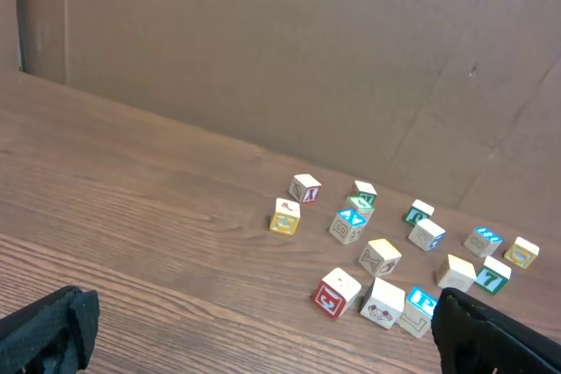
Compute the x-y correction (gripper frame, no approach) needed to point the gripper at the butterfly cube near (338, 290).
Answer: 7.9 cm right, 14.7 cm down
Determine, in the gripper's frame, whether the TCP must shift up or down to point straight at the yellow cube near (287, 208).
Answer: down
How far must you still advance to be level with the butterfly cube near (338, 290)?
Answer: 16.5 cm
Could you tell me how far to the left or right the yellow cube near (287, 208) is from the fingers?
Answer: 4.2 cm right
